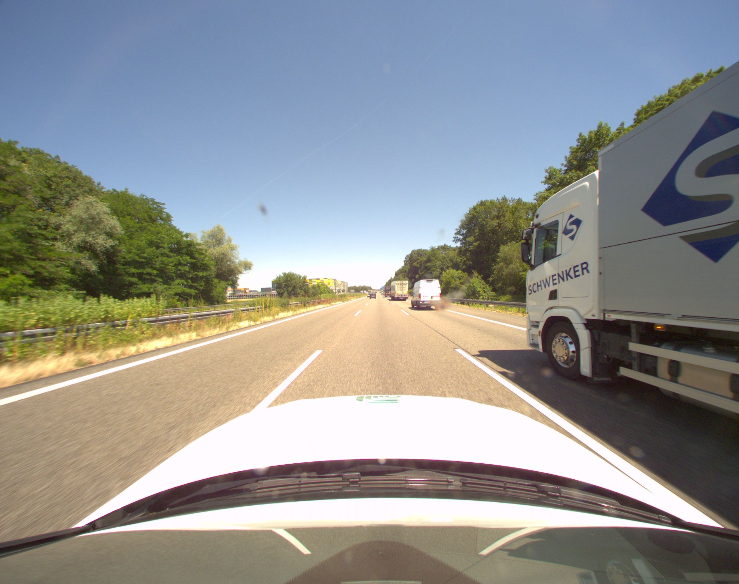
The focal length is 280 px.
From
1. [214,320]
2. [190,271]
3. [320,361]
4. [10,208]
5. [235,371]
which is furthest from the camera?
[190,271]

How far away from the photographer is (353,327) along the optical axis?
1303 centimetres

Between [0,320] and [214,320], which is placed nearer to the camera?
[0,320]

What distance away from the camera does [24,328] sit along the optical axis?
6.37 metres

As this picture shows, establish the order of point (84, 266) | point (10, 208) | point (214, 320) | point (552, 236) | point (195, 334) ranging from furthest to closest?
1. point (84, 266)
2. point (10, 208)
3. point (214, 320)
4. point (195, 334)
5. point (552, 236)

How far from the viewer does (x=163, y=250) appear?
42.4 metres

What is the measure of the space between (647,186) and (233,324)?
1464 centimetres

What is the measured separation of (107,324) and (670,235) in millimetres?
12284

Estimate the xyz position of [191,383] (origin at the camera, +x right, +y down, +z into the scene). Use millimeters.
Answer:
(-3268, 1640, 4937)

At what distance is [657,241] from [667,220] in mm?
264

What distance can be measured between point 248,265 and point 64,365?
6042cm

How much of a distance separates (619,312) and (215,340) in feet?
34.9

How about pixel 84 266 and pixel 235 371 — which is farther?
pixel 84 266

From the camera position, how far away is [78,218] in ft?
103

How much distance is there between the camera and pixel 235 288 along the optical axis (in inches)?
2497

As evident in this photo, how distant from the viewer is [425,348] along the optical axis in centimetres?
759

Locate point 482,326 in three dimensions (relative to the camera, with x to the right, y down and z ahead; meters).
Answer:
(4.80, 1.59, 12.30)

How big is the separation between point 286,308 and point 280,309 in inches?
70.7

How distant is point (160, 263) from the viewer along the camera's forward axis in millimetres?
40829

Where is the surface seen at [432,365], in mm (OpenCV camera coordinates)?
(1194, 1543, 5735)

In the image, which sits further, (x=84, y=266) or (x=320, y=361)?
(x=84, y=266)

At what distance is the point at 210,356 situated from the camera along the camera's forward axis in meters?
7.06

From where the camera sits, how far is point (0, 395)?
441cm
